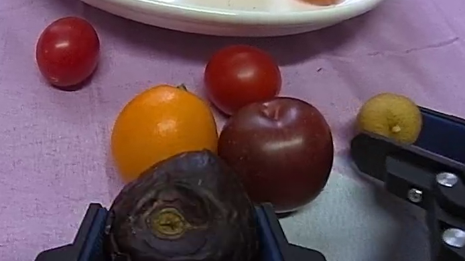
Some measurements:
Is the left half of the image free of the red tomato at x=68, y=49?
(A) yes
(B) no
B
Taking x as the pixel column, increasing rightward, which object would argmax over x return: the dark brown fruit at x=183, y=236 or the red tomato at x=68, y=49?
(A) the red tomato
(B) the dark brown fruit
B
A rangefinder aimed at the dark brown fruit at x=183, y=236 accidentally measured the red tomato at x=68, y=49 instead. Is the resulting reading for the dark brown fruit at x=183, y=236 too low or too high?
(A) too high
(B) too low
A
Reading the picture as a north-up map, is the dark brown fruit at x=183, y=236 further north than the red tomato at x=68, y=49?
(A) no
(B) yes
A
